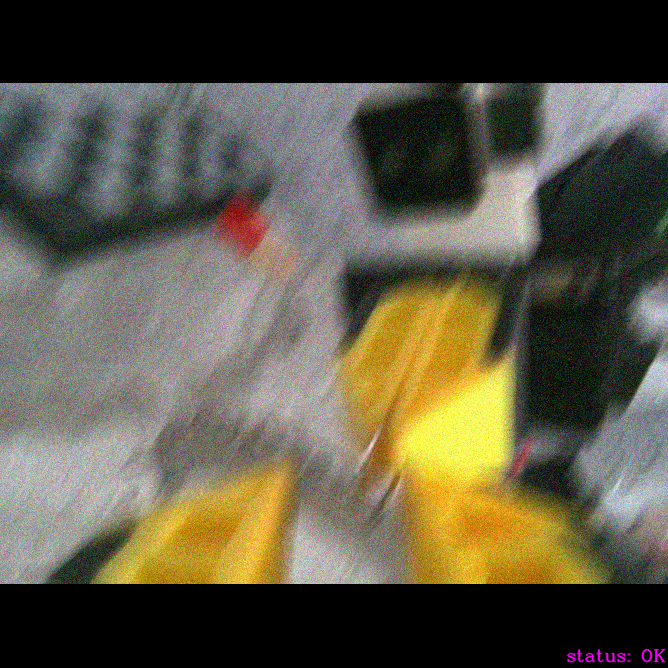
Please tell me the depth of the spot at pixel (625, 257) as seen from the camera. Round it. 0.19 m
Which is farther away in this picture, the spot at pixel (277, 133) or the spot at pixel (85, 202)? the spot at pixel (277, 133)
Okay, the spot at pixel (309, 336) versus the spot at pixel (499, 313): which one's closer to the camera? the spot at pixel (499, 313)
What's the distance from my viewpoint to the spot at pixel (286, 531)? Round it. 0.08 m
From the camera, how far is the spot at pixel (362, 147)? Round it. 0.14 m
